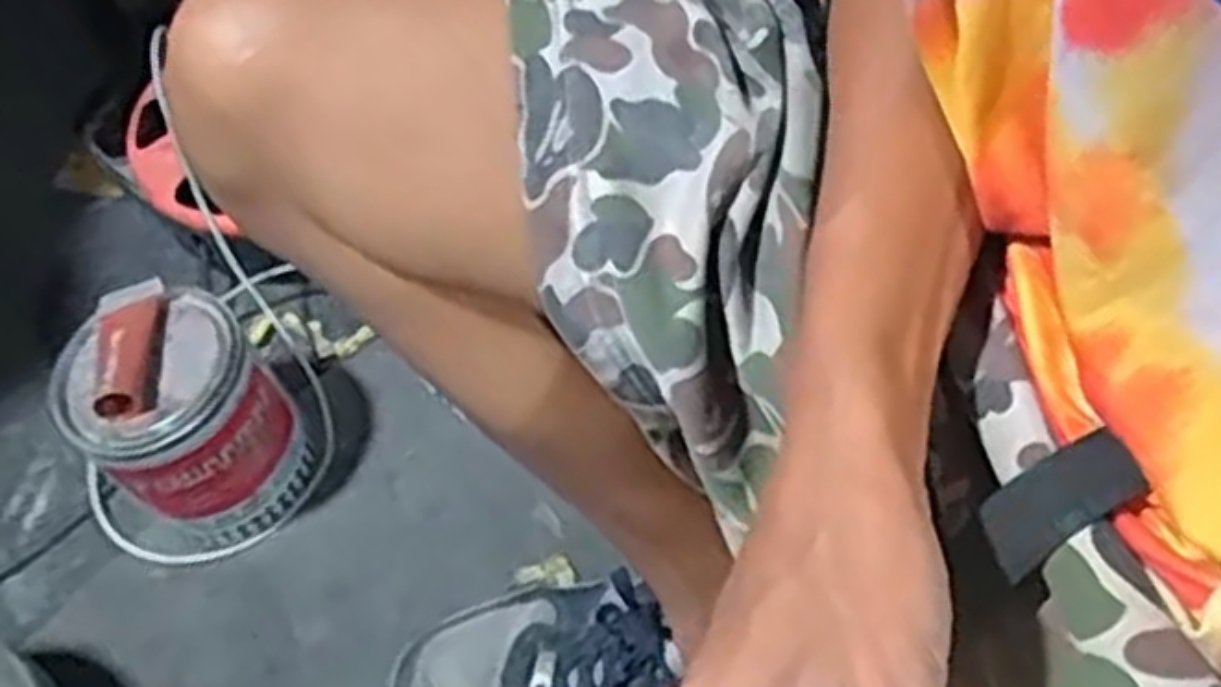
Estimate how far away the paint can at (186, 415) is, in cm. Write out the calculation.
Edges: (103, 299), (272, 528)
Actual size ~ 17.0 cm
Size in the image = sqrt((272 - 103)**2 + (528 - 299)**2) = 285 px
Focal length ~ 1230 px
Distance = focal length * actual size / size in the image = 1230 * 17.0 / 285 = 73.4 cm
